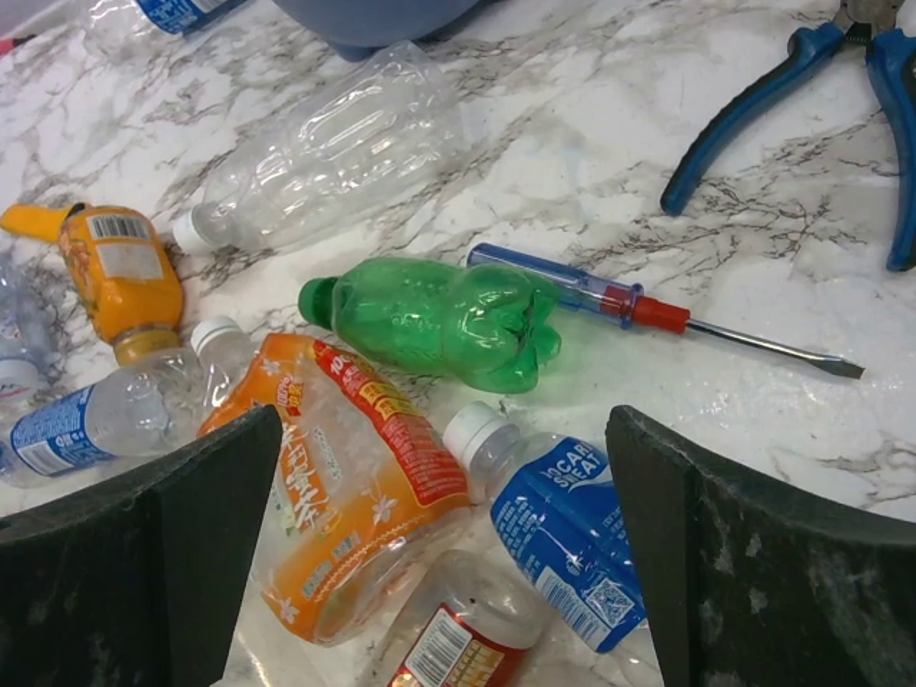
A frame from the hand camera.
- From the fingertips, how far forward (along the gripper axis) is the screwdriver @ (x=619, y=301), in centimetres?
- The screwdriver @ (x=619, y=301) is 11.1 cm ahead.
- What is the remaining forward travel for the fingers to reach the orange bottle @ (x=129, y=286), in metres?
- About 0.192 m.
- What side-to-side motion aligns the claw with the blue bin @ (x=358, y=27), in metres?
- For the blue bin @ (x=358, y=27): 0.058 m left.
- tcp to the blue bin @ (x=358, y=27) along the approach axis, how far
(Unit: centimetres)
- It's 29.9 cm.
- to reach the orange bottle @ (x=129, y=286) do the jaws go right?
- nope
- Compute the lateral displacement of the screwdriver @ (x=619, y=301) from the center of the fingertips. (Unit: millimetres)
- Estimate: 82 mm right.
